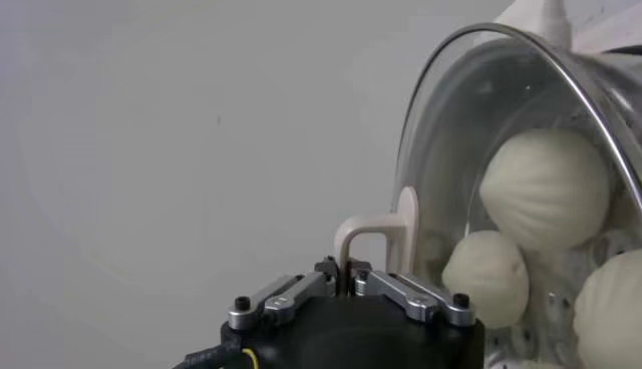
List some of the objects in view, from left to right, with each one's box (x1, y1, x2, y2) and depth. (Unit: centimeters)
- white steamed bun: [442, 231, 529, 329], 24.9 cm
- white steamed bun: [479, 129, 610, 251], 18.6 cm
- white steamed bun: [574, 250, 642, 369], 13.0 cm

